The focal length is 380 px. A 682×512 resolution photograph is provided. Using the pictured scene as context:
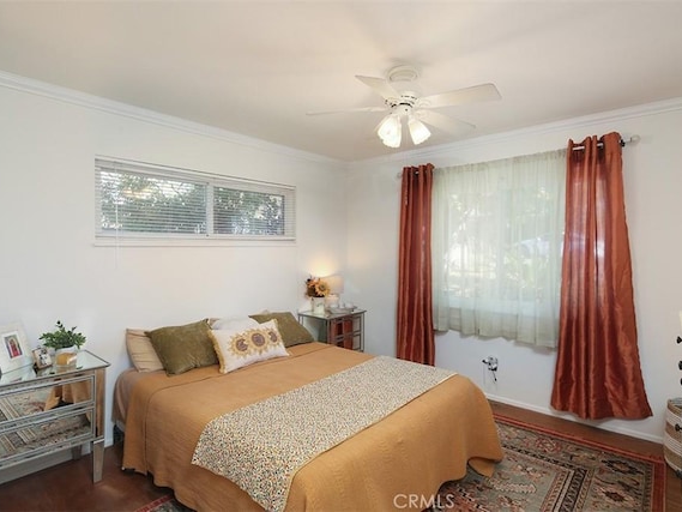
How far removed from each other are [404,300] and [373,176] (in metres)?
1.48

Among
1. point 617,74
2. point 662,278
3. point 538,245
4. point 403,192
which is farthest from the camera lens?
point 403,192

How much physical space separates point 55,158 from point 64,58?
0.69m

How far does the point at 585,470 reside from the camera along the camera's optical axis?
238 centimetres

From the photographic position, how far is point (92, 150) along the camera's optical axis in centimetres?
266

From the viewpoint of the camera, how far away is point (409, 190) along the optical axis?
393cm

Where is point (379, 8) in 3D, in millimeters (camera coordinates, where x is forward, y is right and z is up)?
(1628, 168, 1064)

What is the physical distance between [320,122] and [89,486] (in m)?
2.91

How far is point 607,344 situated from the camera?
109 inches

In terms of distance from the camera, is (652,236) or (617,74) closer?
(617,74)

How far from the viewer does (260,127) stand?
327cm

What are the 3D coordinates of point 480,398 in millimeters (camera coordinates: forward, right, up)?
(2402, 895, -915)

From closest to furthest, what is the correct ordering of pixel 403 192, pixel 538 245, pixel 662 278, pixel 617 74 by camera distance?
pixel 617 74 → pixel 662 278 → pixel 538 245 → pixel 403 192

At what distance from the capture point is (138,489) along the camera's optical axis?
7.43 ft

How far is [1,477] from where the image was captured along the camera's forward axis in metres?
2.33

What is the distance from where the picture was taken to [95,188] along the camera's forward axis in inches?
106

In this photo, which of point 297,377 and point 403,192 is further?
point 403,192

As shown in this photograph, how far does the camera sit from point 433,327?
3844 millimetres

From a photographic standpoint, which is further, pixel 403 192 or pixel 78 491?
pixel 403 192

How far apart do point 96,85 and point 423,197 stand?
9.21 feet

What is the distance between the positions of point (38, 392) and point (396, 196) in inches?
132

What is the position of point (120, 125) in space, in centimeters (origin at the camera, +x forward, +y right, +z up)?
(278, -158, 94)

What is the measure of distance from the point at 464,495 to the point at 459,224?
7.52ft
